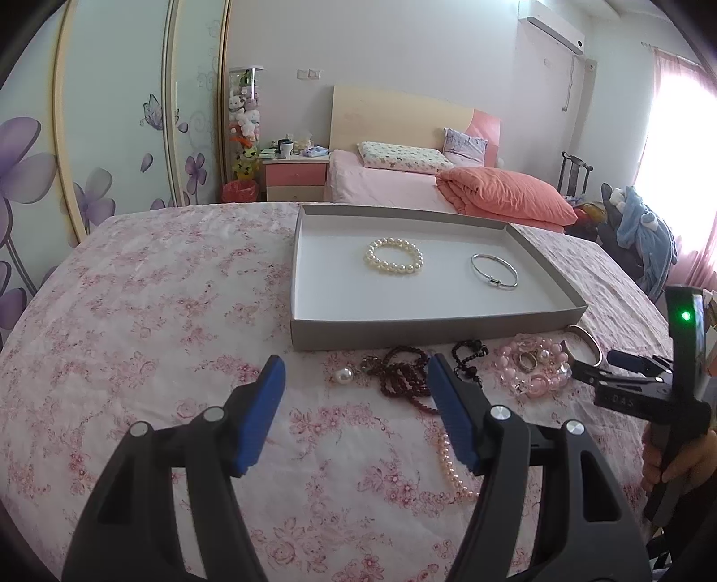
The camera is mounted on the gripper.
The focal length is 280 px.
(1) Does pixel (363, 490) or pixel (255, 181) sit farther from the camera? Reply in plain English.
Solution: It's pixel (255, 181).
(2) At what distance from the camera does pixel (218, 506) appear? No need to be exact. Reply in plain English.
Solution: Somewhere near 40 mm.
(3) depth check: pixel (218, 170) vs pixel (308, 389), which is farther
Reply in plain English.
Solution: Farther: pixel (218, 170)
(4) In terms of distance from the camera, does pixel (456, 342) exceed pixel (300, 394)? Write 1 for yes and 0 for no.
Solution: 1
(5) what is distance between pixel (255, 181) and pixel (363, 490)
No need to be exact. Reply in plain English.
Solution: Looks like 2115 mm.
